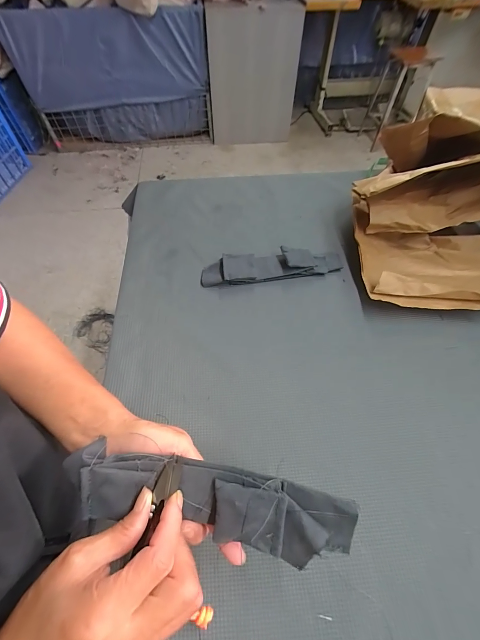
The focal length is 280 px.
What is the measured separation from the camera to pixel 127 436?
0.713ft

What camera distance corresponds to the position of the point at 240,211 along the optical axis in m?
0.56

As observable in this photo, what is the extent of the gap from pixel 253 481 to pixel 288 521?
0.111 feet

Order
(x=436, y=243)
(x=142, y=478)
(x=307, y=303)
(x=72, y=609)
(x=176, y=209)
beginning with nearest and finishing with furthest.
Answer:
(x=72, y=609) < (x=142, y=478) < (x=307, y=303) < (x=436, y=243) < (x=176, y=209)

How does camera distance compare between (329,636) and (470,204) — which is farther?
(470,204)

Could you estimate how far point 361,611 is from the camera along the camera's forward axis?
24.7cm

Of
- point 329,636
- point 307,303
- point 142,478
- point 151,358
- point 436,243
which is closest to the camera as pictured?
point 142,478

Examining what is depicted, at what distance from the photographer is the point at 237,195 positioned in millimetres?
585

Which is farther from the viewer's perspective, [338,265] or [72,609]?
[338,265]

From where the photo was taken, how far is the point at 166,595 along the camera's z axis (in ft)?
0.51

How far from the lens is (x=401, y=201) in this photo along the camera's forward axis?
0.44 metres

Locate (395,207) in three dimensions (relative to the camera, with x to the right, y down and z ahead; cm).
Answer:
(23.9, -17.3, 43.5)

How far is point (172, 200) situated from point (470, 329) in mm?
563

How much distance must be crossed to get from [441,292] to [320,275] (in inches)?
6.48

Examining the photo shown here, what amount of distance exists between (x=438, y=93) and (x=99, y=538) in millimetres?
706

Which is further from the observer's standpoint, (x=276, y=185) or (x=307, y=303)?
(x=276, y=185)

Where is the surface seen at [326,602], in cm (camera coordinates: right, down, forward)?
(7.7, 25.1, 25.2)

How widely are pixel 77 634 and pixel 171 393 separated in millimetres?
219

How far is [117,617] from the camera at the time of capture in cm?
14.7

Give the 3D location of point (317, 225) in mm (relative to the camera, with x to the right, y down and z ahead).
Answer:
(142, -172, 517)

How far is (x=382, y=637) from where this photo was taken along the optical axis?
237 mm

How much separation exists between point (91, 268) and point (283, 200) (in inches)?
60.02

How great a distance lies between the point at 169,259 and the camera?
1.570ft
